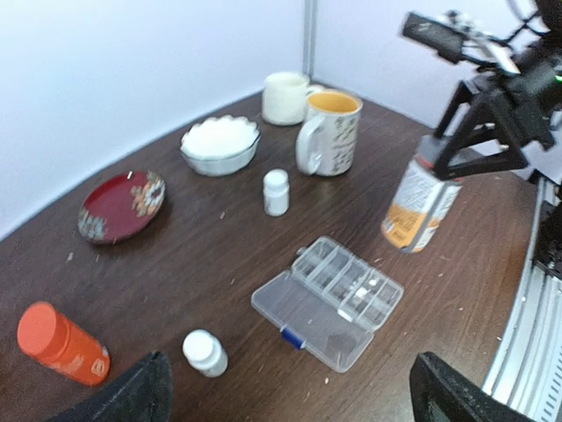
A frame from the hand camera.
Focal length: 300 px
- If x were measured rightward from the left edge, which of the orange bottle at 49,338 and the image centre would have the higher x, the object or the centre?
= the centre
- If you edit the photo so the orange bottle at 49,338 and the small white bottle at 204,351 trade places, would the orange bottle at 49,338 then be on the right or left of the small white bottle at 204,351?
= right
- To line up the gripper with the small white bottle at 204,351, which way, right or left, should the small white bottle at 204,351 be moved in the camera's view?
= right
